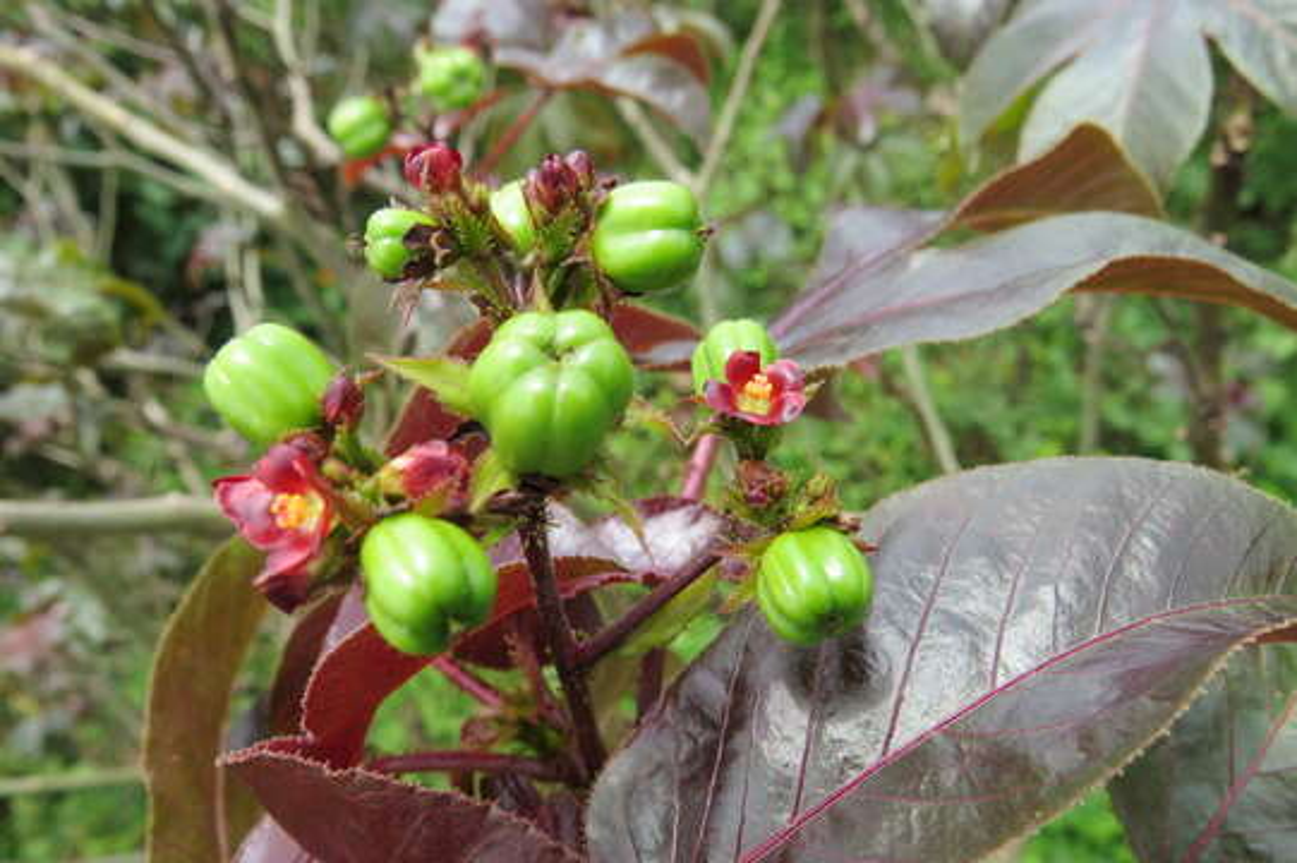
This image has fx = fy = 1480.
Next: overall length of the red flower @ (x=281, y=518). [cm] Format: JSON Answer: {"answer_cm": 1.2}
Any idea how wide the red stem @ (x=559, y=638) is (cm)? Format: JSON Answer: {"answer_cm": 0.2}
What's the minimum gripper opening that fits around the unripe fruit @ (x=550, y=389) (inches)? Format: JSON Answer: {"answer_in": 0.5}
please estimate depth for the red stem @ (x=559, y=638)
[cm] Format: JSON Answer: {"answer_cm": 11.9}
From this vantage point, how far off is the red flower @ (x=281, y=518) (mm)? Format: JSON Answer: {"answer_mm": 107}
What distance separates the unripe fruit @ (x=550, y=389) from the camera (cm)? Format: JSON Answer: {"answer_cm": 10.1}
